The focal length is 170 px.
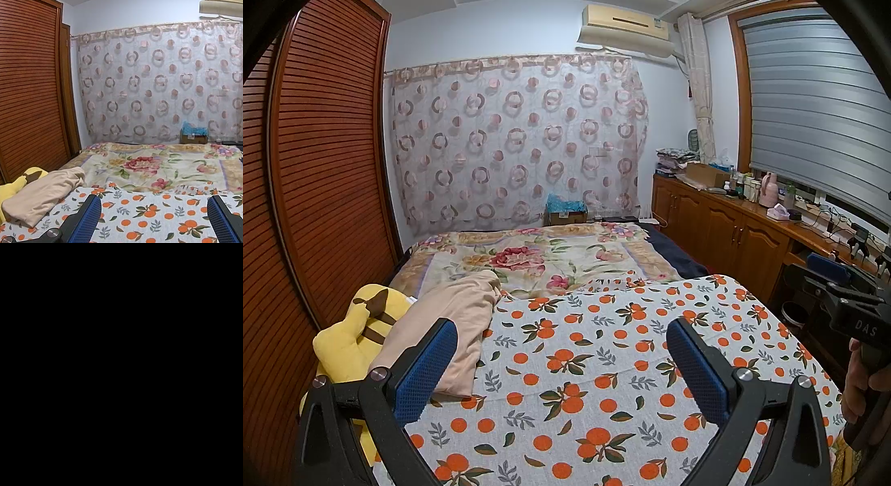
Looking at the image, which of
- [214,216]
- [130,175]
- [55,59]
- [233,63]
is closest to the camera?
[214,216]

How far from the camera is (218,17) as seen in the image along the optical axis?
1.657m

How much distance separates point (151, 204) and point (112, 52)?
2112mm

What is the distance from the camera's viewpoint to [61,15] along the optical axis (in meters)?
1.320

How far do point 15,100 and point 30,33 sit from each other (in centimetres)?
49.5

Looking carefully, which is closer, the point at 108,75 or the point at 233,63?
the point at 233,63

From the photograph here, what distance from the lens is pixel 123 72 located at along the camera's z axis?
218.1cm

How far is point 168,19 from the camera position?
6.172 feet

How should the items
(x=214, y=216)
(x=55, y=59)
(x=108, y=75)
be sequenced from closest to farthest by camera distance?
(x=214, y=216)
(x=55, y=59)
(x=108, y=75)

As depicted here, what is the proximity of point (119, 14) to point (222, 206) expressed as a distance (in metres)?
2.499

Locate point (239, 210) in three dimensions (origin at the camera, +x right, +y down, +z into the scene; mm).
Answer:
(264, 196, 293)

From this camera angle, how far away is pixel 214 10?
158.5 cm

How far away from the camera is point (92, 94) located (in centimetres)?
236.6

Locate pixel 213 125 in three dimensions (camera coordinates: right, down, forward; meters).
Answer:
(1.104, 0.024, 1.927)

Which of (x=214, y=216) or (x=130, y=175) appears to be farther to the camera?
(x=130, y=175)

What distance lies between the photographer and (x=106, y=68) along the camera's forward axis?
223.9 centimetres

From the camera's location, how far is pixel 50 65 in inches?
50.74

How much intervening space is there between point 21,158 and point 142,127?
5.097 feet

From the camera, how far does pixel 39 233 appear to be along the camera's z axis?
328 millimetres

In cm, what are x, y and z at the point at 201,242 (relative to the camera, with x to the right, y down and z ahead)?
(14.3, 22.4, 24.2)

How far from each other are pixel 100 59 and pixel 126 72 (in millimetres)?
428

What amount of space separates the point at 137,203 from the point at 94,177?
2.384 feet

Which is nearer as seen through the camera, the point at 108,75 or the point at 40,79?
the point at 40,79
